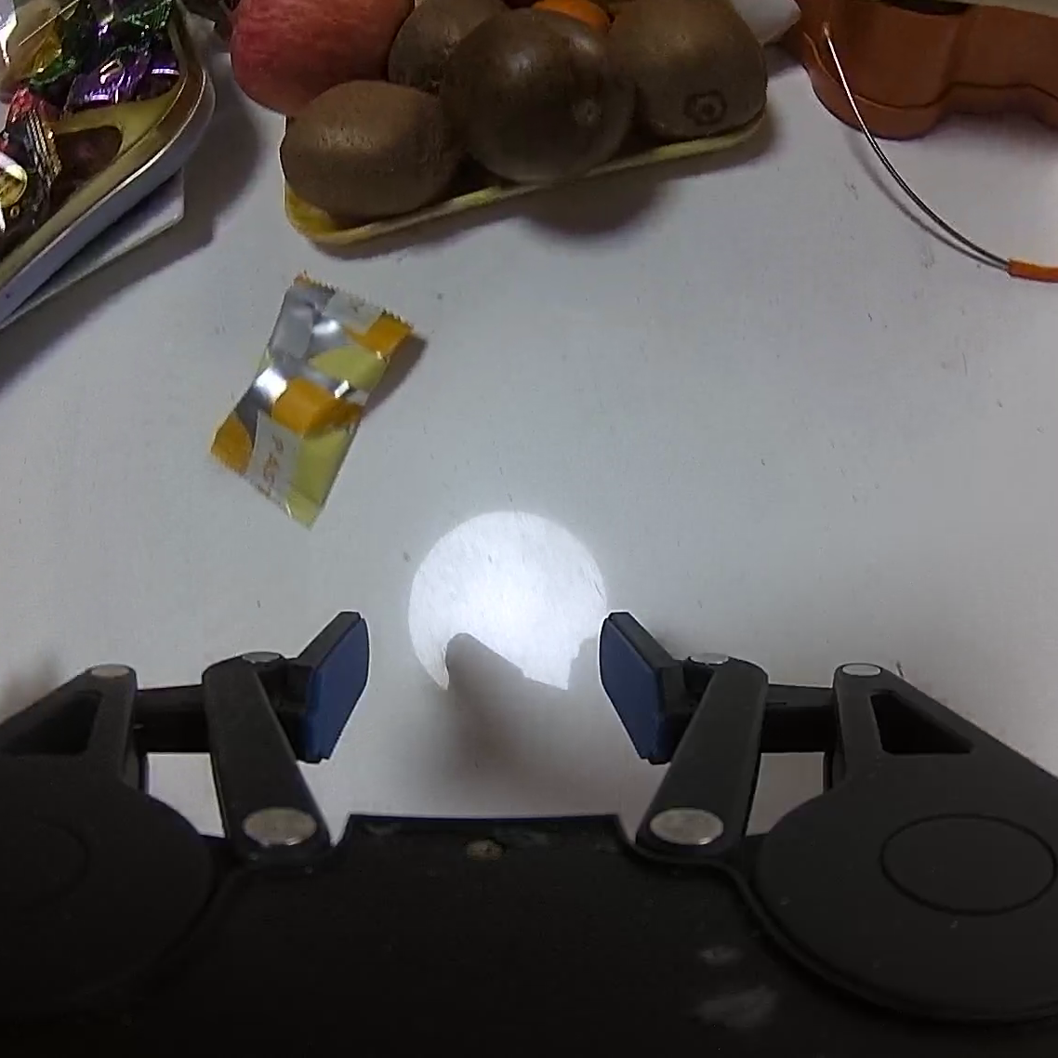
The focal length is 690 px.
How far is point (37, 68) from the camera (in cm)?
25.4
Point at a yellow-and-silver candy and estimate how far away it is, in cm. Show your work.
Location: (310, 399)
Edge pixels: (256, 488), (359, 298)
Size in the image = √((359 - 256)² + (488 - 298)²) = 216 px
Actual size ≈ 7.5 cm
Depth = focal length · actual size / size in the image = 690 · 7.5 / 216 = 24.0 cm
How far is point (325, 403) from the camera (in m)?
0.221
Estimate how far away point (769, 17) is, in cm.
21.2
